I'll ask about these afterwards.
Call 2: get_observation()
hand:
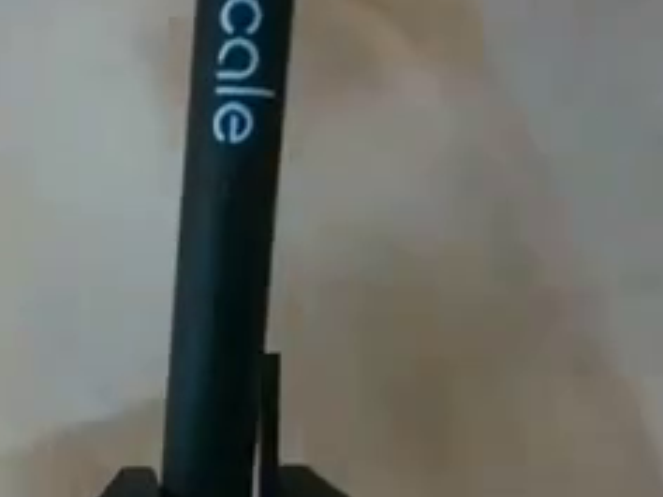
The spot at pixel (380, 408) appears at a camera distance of 12 cm.
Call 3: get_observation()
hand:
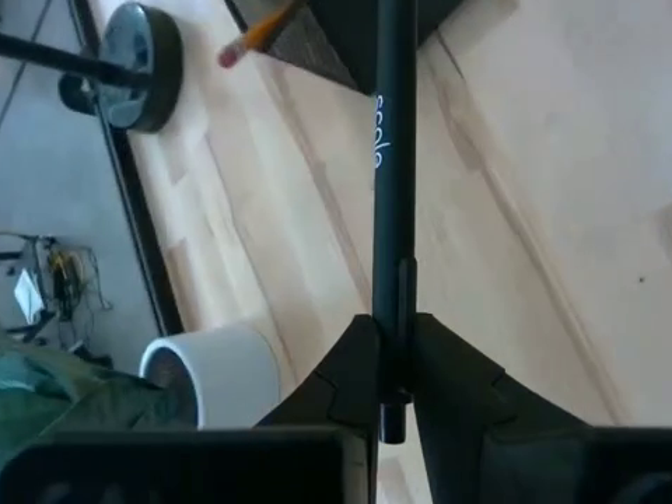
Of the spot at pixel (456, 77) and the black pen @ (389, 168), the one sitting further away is the spot at pixel (456, 77).
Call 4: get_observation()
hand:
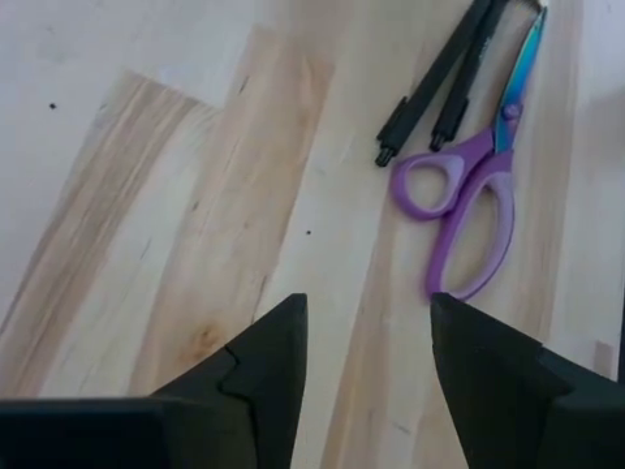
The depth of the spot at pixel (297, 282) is 19 cm.
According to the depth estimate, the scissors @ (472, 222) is 23 cm from the camera.
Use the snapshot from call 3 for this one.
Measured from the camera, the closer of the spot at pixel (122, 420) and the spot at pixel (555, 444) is the spot at pixel (555, 444).
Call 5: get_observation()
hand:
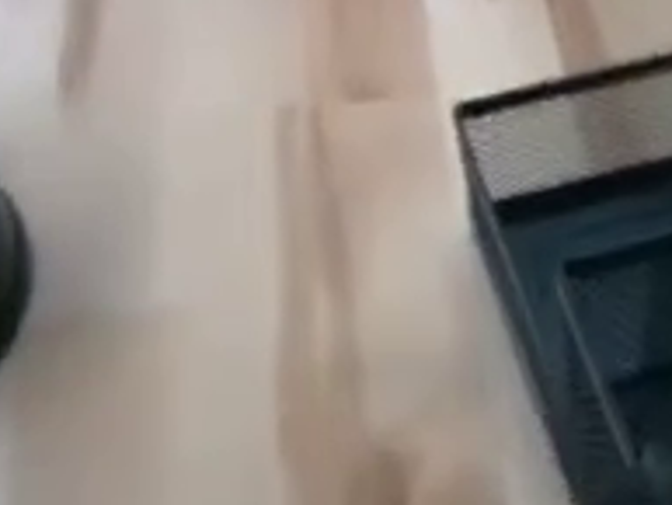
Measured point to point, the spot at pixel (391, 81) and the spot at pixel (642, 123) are 10 cm apart.
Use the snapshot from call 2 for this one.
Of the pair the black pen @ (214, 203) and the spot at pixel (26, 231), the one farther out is the spot at pixel (26, 231).
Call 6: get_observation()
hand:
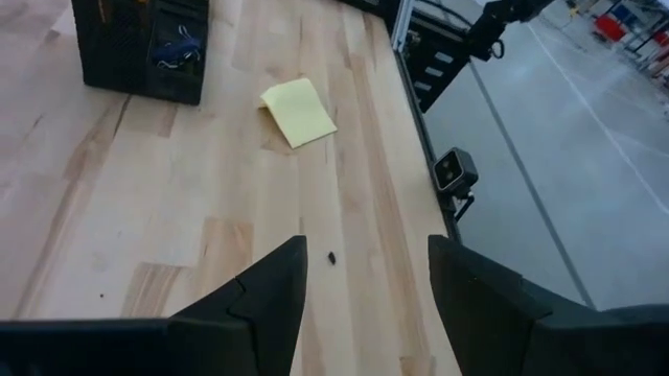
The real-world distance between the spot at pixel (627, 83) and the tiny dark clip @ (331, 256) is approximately 588 cm.
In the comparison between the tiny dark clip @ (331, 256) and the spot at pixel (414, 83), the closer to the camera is the tiny dark clip @ (331, 256).
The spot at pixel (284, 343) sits 8 cm from the camera.
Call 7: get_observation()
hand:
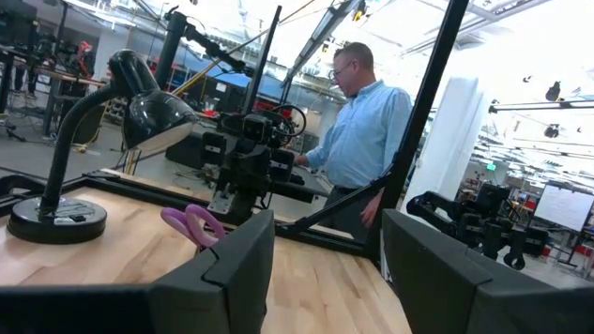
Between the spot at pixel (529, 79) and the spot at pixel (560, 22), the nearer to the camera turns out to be the spot at pixel (560, 22).
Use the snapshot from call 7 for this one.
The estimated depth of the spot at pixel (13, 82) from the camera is 314 cm.
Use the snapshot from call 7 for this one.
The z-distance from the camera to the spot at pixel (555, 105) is 353 cm.
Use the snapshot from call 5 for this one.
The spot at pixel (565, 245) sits 33 cm from the camera.
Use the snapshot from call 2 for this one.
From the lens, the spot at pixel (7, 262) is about 12 cm away.
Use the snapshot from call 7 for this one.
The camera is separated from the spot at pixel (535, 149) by 384 cm.
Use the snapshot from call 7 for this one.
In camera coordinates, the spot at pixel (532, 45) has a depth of 310 cm.
